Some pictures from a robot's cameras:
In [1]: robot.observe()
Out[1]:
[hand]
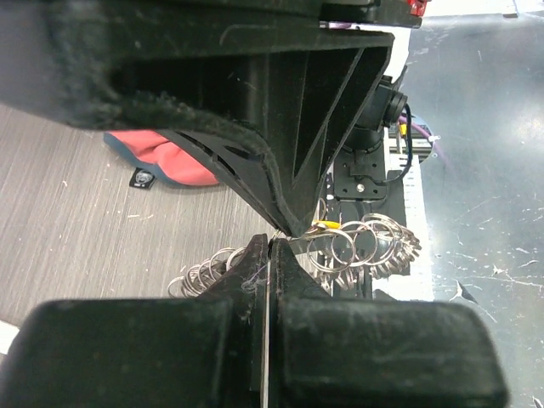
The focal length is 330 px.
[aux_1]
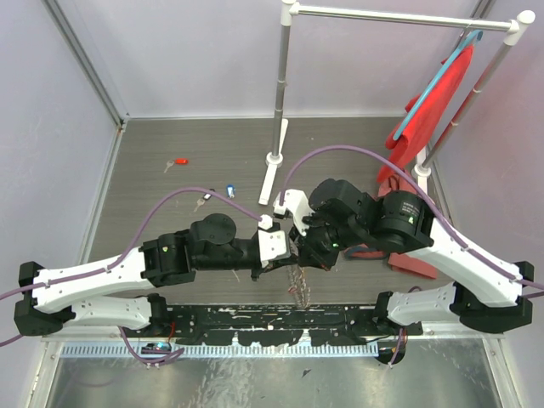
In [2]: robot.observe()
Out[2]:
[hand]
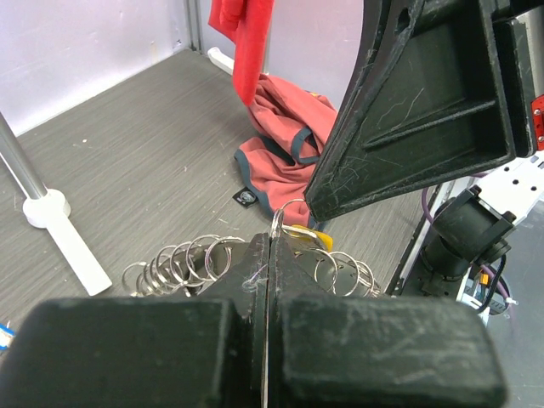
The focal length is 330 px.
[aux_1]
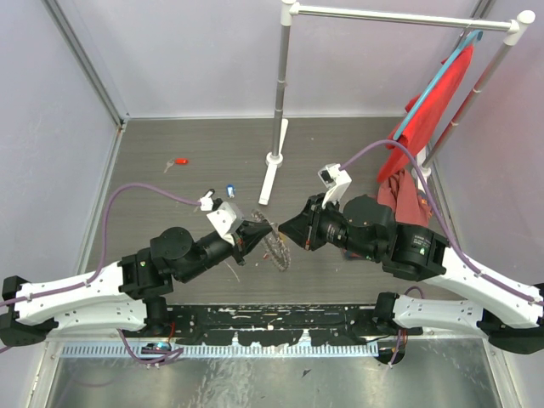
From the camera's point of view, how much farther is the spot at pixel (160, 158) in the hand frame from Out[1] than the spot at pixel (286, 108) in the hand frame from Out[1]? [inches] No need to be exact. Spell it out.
Fifteen inches
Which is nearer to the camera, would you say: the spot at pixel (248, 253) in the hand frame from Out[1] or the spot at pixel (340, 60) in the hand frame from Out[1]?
The spot at pixel (340, 60) in the hand frame from Out[1]
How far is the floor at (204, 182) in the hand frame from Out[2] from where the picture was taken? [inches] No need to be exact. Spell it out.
Twenty-three inches
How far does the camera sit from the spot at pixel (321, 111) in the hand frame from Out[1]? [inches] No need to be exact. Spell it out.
Four inches
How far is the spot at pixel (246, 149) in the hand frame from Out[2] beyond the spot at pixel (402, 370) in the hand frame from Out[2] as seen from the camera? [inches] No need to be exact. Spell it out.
Twenty-two inches
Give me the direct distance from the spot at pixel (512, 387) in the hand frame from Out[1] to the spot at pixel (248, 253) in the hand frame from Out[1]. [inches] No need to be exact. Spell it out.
Fifteen inches
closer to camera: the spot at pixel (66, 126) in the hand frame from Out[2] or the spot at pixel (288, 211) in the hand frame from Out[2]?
The spot at pixel (288, 211) in the hand frame from Out[2]
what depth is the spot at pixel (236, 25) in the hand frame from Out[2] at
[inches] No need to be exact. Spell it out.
Nineteen inches
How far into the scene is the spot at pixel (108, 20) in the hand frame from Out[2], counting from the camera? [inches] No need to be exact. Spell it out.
Twenty-seven inches
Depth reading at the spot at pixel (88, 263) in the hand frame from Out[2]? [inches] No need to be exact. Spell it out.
Eighteen inches
